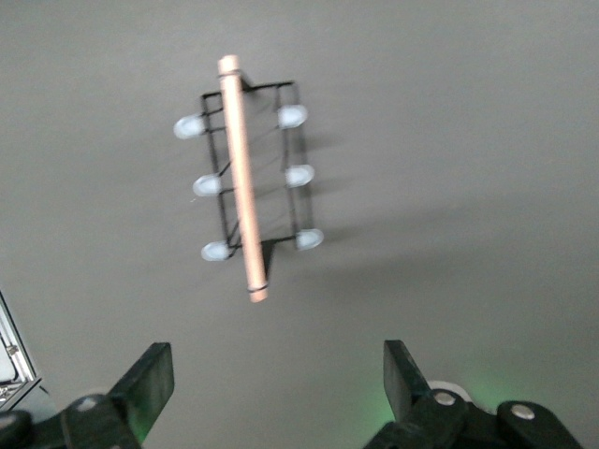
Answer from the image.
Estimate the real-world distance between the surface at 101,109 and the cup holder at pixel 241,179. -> Approximately 11.3 in.
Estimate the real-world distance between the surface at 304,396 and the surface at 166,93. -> Approximately 21.1 in.
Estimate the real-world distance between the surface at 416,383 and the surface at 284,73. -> Approximately 18.6 in.
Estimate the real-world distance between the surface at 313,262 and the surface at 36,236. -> Approximately 16.7 in.
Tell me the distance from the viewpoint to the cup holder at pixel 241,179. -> Approximately 14.4 in.
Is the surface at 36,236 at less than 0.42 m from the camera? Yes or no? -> No.
